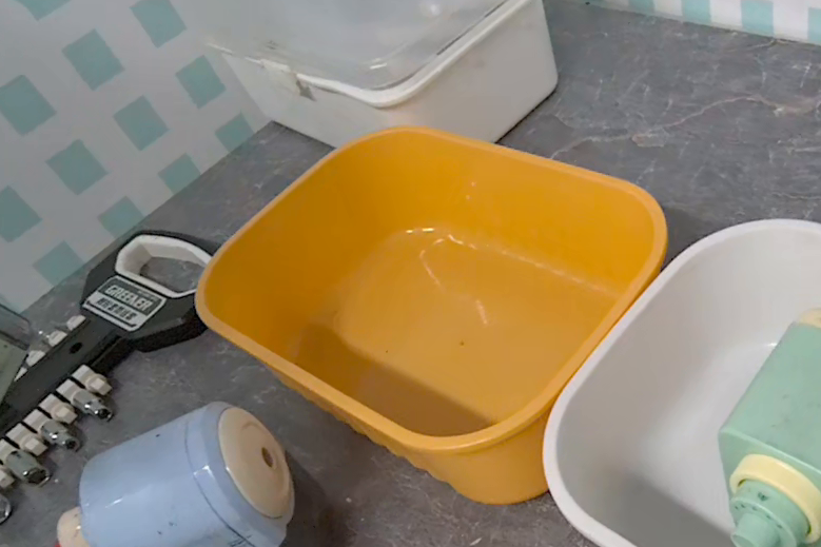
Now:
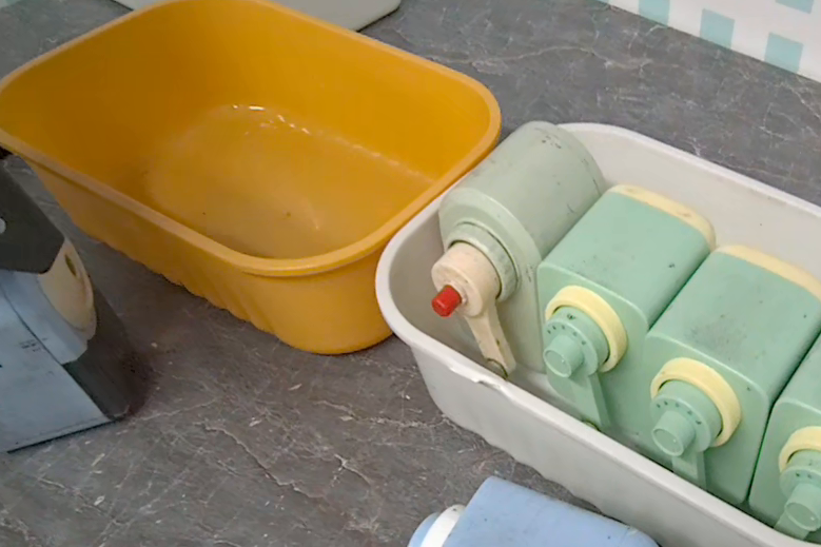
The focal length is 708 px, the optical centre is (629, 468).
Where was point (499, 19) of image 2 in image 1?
[657, 80]
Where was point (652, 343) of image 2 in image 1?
out of view
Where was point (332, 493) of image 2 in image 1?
out of view
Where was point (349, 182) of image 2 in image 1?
[518, 298]
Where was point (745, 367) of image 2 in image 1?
out of view
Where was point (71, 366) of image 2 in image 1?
out of view
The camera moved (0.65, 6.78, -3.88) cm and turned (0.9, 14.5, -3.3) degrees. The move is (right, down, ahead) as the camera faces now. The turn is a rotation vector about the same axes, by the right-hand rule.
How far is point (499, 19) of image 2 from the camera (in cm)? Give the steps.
Same point in image 1: (657, 80)
Lens distortion: small, but non-square pixels can throw off triangulation
Estimated depth ≈ 55.6 cm
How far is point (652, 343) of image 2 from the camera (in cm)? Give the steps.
Same point in image 1: out of view, so can't triangulate
Estimated depth ≈ 26.9 cm
